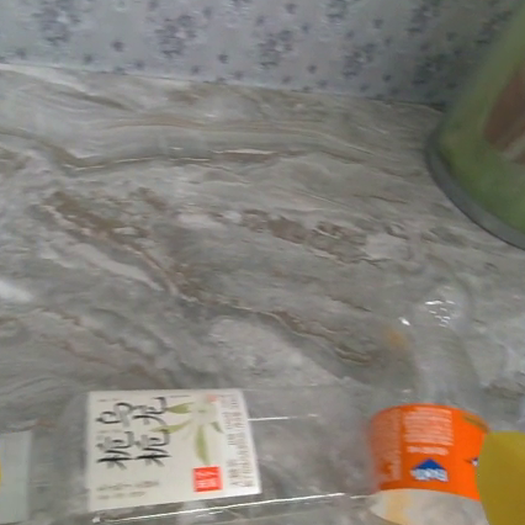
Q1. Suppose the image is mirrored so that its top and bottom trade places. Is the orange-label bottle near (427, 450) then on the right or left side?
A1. right

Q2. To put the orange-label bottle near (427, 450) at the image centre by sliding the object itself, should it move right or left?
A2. left

